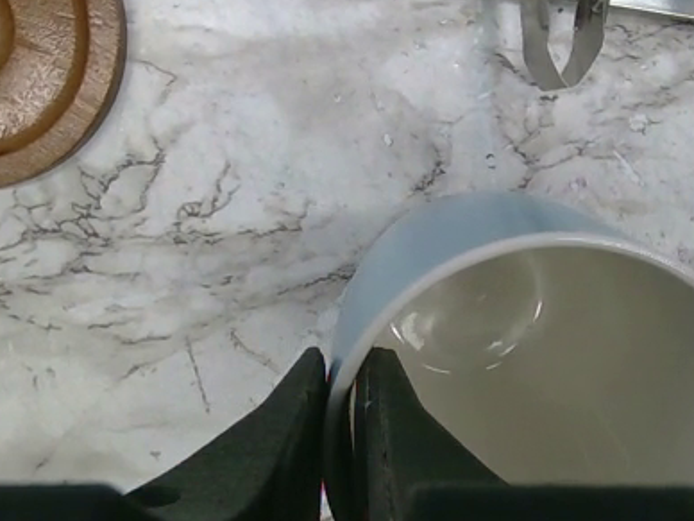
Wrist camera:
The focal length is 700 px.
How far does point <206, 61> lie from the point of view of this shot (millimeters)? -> 252
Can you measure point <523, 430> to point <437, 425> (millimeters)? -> 100
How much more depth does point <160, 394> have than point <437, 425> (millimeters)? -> 177
